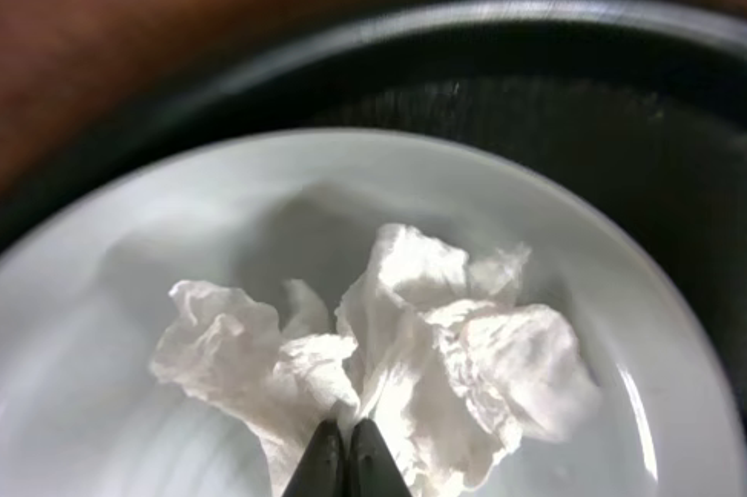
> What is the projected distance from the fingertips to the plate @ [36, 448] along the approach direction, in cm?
1.2
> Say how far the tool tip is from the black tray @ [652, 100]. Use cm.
11.9
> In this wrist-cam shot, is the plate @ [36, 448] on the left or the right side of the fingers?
left
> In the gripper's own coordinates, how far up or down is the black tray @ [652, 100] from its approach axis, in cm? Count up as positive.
5.5
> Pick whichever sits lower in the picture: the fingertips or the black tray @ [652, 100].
the fingertips
